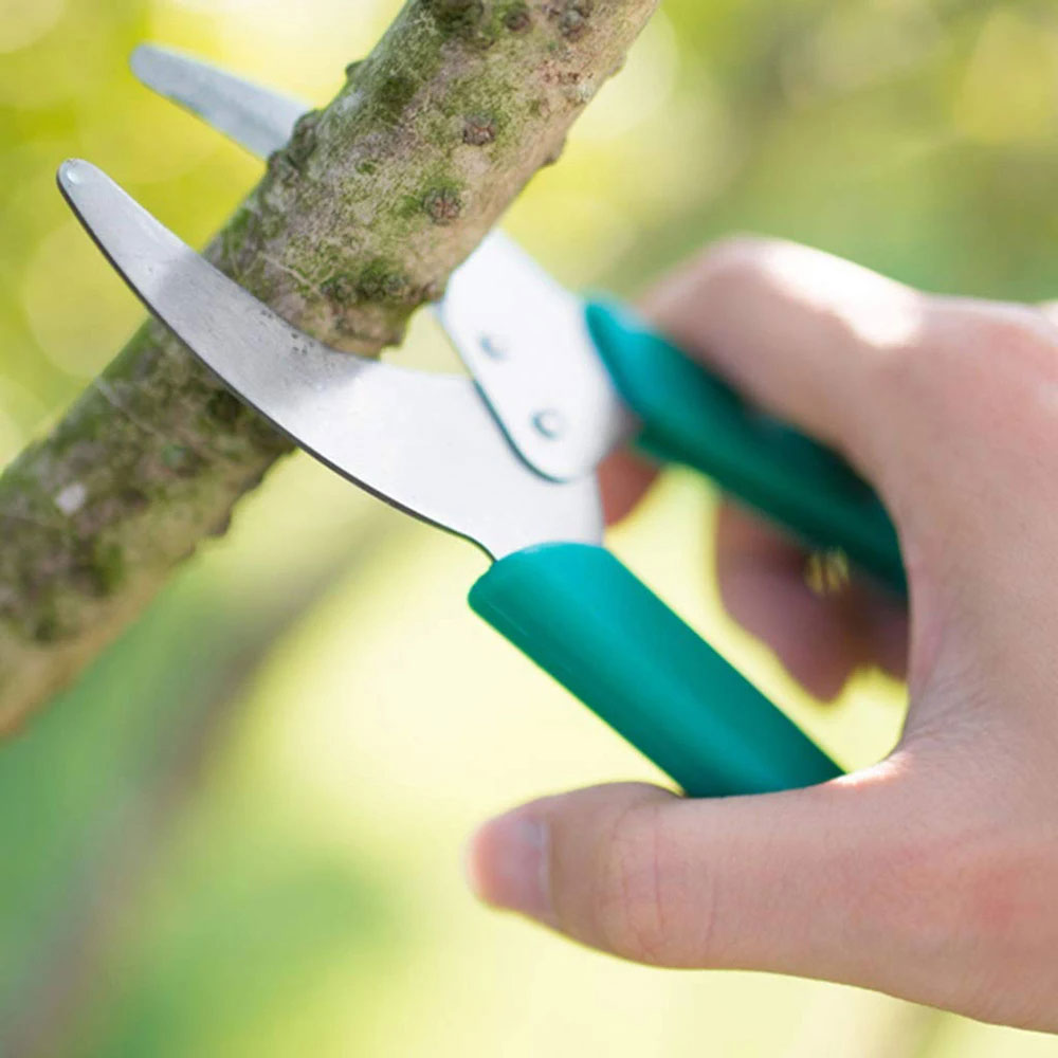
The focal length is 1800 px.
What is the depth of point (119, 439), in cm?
21.3
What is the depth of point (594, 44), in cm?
18.9
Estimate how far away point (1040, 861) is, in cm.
21.0
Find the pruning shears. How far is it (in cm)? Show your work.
Position in the image: (516, 454)
Edges: (72, 162), (840, 771)
Span in pixels = √((840 − 72)² + (771 − 162)²) = 980 px
Actual span ≈ 13.0 cm
Distance = focal length × actual span ÷ span in pixels = 1800 × 13.0 ÷ 980 = 23.9 cm
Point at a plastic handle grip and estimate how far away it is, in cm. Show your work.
Position in the image: (644, 671)
Edges: (498, 563), (809, 785)
Span in pixels = √((809 − 498)² + (785 − 563)²) = 382 px
Actual span ≈ 5.0 cm
Distance = focal length × actual span ÷ span in pixels = 1800 × 5.0 ÷ 382 = 23.6 cm
